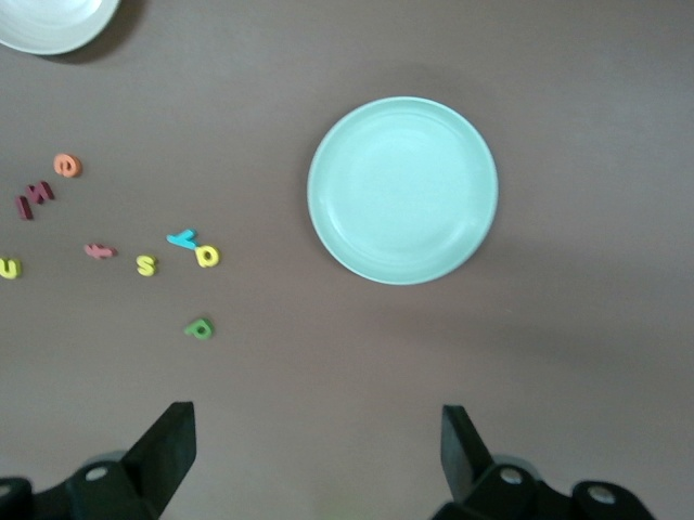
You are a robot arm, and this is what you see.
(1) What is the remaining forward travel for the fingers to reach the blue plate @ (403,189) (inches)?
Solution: 12.4
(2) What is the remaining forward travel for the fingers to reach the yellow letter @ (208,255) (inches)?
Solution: 13.8
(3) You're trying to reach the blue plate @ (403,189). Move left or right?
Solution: right
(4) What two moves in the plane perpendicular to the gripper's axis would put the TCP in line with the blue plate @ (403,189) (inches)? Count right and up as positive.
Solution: 2.9, 4.1
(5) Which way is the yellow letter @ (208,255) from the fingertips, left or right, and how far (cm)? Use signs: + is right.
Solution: -15.7
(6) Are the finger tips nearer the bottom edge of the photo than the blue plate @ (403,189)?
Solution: yes
